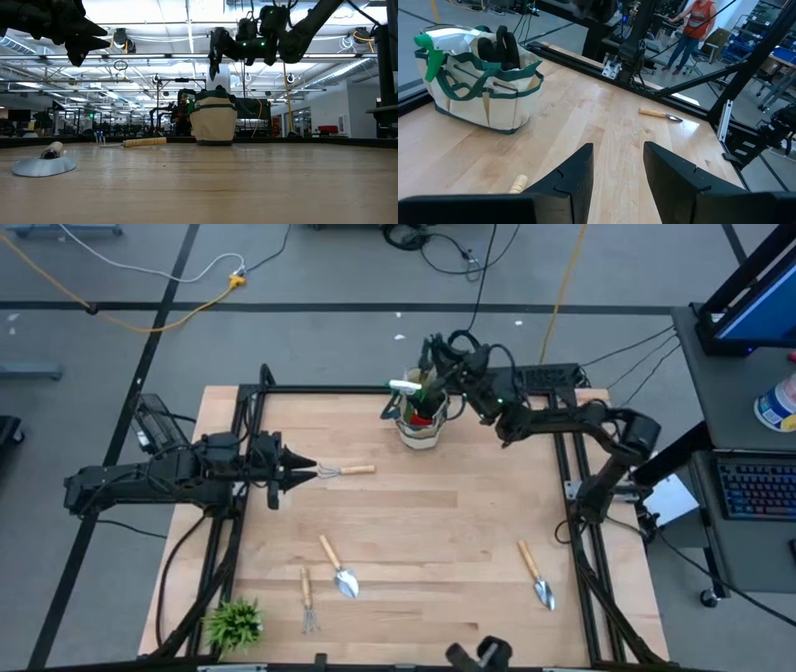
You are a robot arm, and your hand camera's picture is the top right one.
The range from the camera to the green spray bottle at column 435, row 42 is 26.7 cm.
The lateral move that lines the hand up with the green spray bottle at column 435, row 42 is 22.9 cm left.
